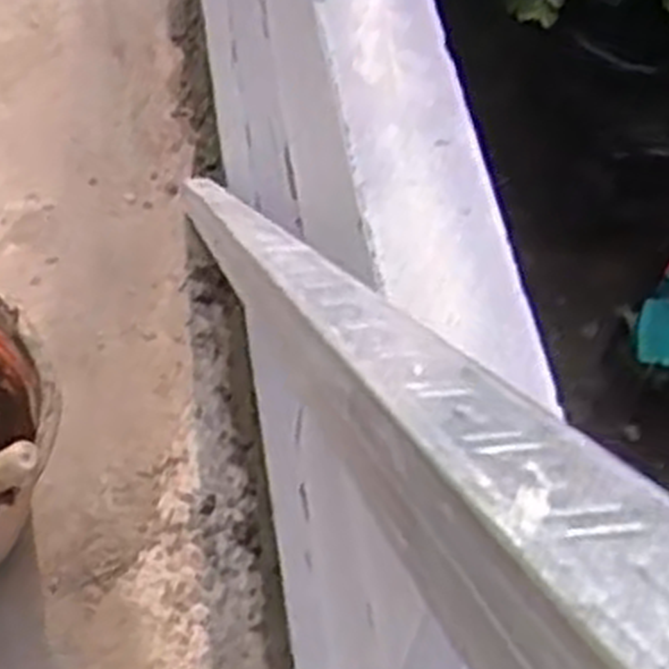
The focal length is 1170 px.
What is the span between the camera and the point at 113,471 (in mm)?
1218

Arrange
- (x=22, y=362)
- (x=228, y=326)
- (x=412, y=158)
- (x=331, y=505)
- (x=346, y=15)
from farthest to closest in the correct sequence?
(x=228, y=326)
(x=22, y=362)
(x=331, y=505)
(x=346, y=15)
(x=412, y=158)

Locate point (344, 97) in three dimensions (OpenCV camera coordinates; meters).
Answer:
(0.006, -0.141, 0.692)

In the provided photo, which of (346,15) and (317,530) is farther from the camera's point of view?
(317,530)

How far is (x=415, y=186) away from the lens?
2.109ft

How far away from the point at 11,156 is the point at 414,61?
0.88 meters

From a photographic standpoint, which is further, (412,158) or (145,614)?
(145,614)

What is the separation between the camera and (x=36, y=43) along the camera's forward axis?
1.57 meters

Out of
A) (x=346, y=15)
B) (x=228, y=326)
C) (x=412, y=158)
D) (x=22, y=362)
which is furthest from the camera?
(x=228, y=326)

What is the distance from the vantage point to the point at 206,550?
118.8 cm

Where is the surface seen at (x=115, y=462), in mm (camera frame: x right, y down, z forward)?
(-230, 134, 1221)

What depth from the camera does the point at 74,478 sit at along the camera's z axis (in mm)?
1199

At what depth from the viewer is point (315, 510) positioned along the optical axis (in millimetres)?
963

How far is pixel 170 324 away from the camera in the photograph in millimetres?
1331

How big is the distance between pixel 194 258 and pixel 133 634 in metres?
0.47

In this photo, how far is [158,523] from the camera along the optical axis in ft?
3.92

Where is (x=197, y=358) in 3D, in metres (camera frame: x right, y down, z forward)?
(-0.154, 0.027, 1.310)

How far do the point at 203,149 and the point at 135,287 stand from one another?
22.9cm

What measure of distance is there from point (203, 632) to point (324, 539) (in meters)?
0.25

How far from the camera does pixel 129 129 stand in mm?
1477

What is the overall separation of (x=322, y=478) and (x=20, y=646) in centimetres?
37.4

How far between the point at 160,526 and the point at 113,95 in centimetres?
63.0

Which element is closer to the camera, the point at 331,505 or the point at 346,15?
the point at 346,15
